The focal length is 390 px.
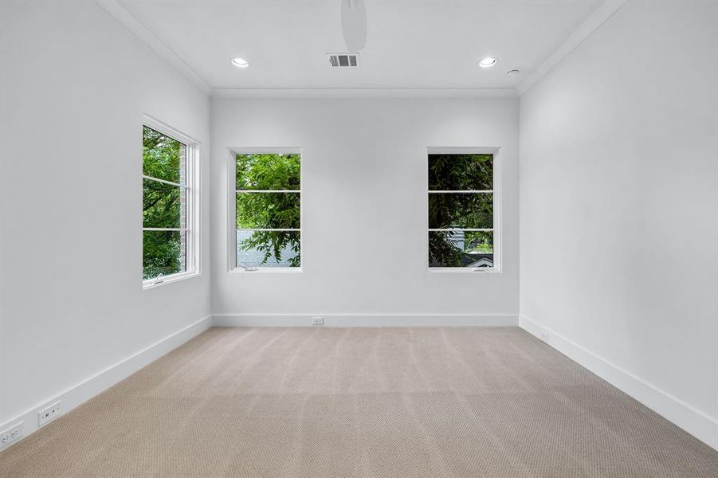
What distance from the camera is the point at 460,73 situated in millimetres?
4082

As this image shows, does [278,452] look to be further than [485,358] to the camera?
No

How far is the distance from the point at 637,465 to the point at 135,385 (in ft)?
10.5

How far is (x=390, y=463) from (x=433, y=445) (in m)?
0.29

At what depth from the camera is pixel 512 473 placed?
5.96ft

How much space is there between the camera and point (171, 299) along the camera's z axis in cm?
373

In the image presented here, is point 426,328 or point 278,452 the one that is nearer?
point 278,452

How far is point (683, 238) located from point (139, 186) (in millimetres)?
3874

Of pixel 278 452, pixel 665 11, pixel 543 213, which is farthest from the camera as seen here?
pixel 543 213

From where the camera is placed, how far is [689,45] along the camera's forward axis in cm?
221

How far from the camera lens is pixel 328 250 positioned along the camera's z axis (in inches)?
183

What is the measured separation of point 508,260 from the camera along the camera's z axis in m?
4.64

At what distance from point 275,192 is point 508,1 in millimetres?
3093

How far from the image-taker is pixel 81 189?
2.56 m

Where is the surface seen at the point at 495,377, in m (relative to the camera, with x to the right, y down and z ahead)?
(1.07, 1.09, 3.03)

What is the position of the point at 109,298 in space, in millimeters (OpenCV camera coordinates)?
(-1837, 437, 2836)

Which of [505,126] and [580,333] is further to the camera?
[505,126]

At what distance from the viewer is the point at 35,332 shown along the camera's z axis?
7.28 ft

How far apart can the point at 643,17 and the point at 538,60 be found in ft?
4.10

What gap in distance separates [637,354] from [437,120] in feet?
10.3

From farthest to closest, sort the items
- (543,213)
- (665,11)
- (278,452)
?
(543,213)
(665,11)
(278,452)

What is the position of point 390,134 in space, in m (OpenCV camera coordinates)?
(0.38, -1.26, 4.62)

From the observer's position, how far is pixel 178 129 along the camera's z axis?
12.6 ft
